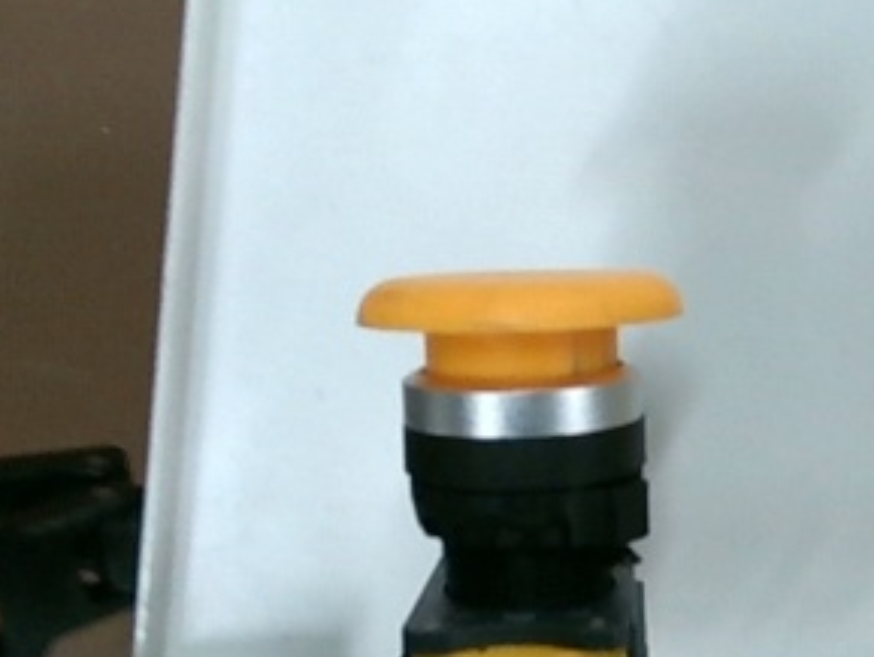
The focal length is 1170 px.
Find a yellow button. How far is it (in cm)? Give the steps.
Location: (503, 328)
Opposite edges: (517, 272), (520, 384)
Size in pixels = √((520 - 517)² + (384 - 272)²) = 112 px
Physical size ≈ 1.2 cm
Depth = focal length × physical size / size in pixels = 1170 × 1.2 / 112 = 12.5 cm
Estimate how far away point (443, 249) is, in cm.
19.4
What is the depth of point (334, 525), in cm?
20.3
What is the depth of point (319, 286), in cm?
19.6
